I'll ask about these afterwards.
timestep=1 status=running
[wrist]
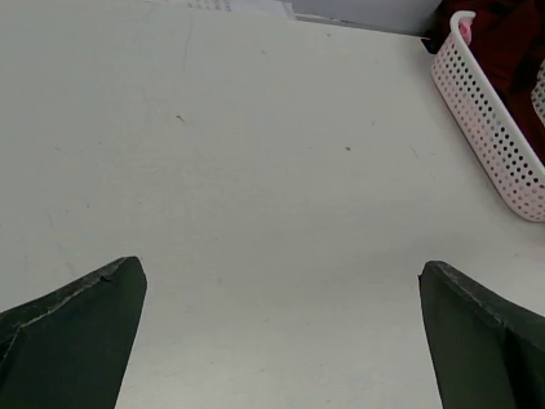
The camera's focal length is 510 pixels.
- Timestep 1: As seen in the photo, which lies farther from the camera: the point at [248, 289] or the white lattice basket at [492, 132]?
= white lattice basket at [492, 132]
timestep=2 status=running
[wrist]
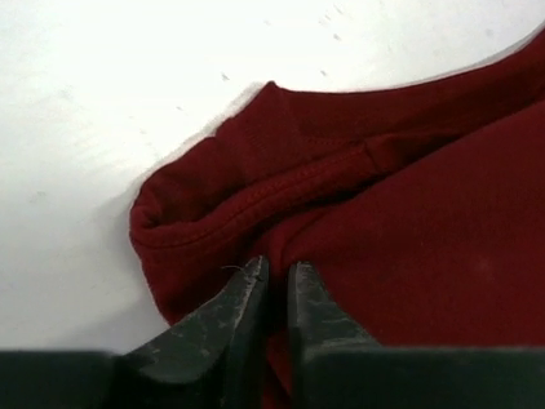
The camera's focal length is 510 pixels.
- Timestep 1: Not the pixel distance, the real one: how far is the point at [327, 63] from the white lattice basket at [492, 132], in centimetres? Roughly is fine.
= 24
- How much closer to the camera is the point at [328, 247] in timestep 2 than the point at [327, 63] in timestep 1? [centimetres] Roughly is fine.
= 53
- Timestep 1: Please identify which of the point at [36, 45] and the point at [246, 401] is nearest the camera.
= point at [246, 401]
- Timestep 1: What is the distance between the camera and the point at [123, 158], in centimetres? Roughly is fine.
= 47
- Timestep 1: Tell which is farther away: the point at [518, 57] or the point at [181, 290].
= point at [518, 57]
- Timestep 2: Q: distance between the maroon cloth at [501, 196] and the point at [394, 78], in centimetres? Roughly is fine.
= 6
